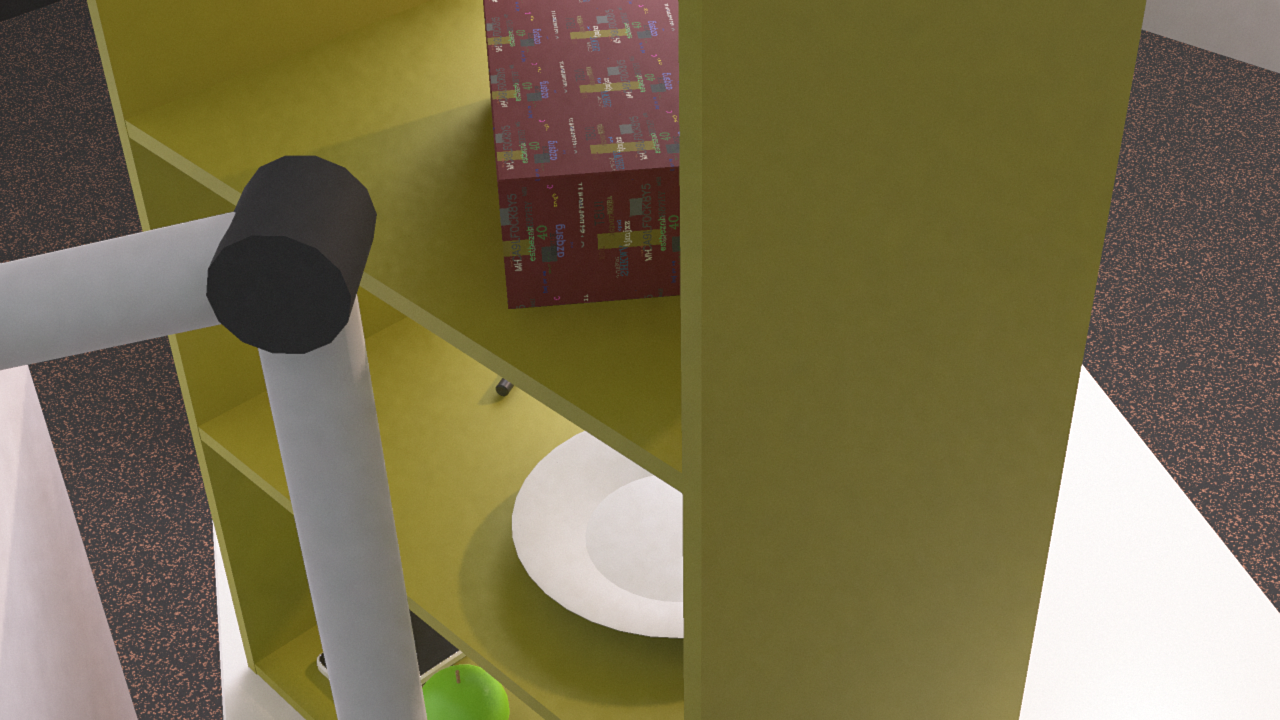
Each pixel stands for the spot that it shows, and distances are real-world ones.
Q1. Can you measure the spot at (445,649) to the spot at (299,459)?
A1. 53.1 cm.

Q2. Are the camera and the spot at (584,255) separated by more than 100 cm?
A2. No.

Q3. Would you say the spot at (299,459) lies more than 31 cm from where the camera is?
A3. Yes.

